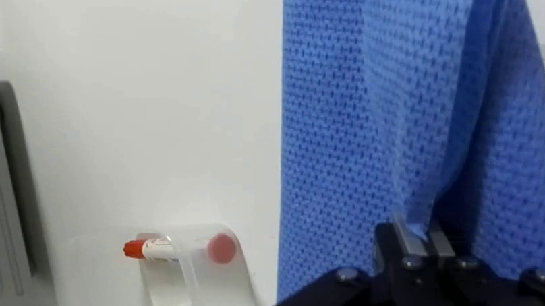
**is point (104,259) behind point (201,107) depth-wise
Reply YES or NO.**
YES

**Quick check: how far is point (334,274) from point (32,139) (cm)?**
52.6 centimeters

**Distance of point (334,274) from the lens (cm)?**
11.8 centimeters

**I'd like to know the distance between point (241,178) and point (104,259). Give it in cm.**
23.7 centimeters

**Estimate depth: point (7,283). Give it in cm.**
58.9 centimeters

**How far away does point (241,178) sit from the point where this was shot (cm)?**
34.4 centimeters

